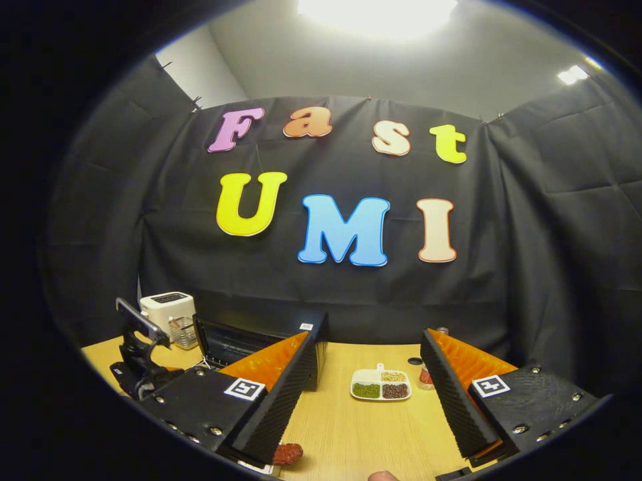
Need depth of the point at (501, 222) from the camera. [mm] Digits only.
679
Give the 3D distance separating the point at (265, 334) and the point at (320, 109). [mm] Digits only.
1058
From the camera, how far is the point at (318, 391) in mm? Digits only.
402
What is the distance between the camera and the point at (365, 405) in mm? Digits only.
333
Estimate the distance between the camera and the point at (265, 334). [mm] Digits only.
416
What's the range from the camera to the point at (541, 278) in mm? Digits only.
470
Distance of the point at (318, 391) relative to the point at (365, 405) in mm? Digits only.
122
